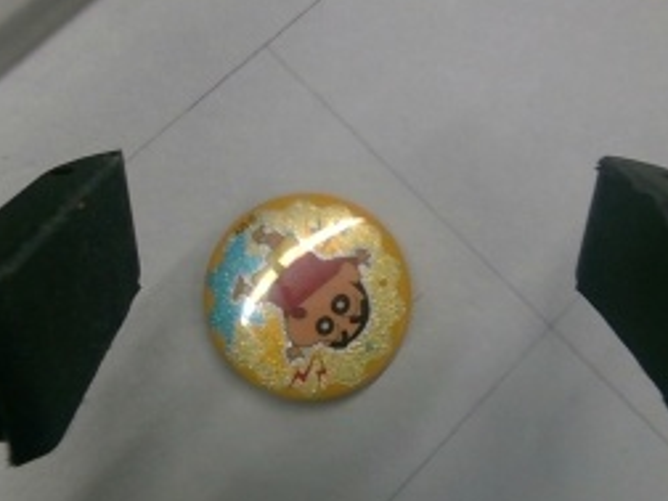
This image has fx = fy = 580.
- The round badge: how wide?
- ~0.043 m
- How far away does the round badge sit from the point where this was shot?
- ~0.121 m
